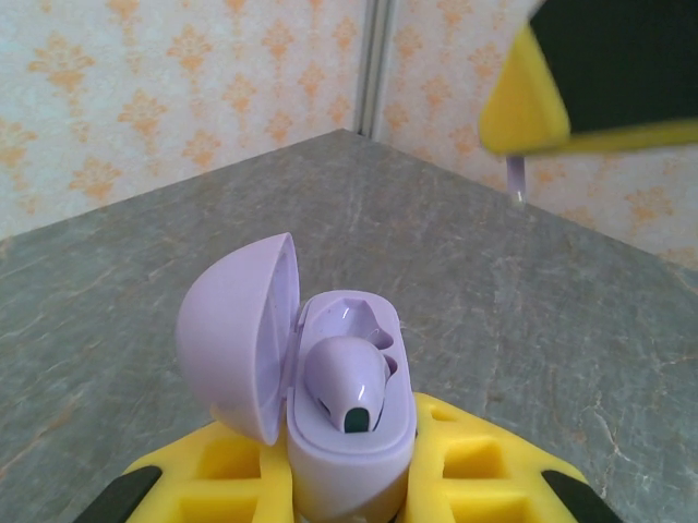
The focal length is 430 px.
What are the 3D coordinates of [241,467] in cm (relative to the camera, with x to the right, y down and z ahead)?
(-1.7, 3.4, 7.2)

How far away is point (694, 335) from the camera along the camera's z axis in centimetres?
43.0

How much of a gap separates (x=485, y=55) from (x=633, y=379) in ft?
1.623

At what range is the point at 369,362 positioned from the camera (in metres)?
0.064

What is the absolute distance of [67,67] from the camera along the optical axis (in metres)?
0.423

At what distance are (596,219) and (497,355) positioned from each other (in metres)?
0.376

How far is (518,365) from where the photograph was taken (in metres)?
0.375

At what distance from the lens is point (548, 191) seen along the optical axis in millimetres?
663

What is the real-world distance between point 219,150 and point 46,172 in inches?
8.70

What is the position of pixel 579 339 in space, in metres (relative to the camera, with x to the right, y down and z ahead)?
(0.227, 0.074, 0.410)

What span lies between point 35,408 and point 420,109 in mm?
679

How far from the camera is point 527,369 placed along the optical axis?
1.223 ft

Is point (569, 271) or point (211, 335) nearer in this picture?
point (211, 335)

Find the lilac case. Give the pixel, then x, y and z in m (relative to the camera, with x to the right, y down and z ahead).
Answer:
(273, 360), at (-0.011, 0.016, 0.069)

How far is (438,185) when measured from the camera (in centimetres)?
64.5

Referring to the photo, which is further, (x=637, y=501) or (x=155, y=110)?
(x=155, y=110)

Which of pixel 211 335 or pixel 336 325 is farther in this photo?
pixel 336 325

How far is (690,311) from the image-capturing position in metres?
0.461
